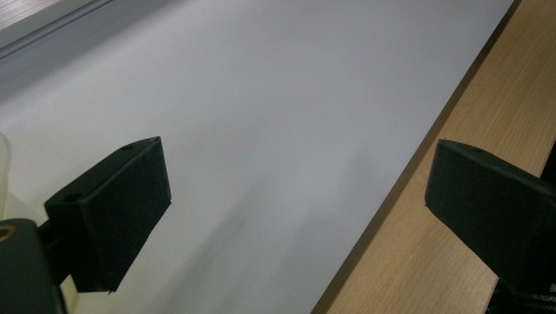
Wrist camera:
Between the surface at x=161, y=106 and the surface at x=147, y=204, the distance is 4.0 in.
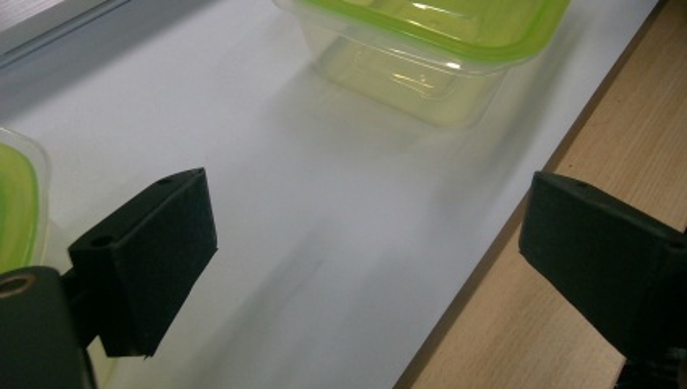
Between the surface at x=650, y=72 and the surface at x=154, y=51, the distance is 11.1 in.
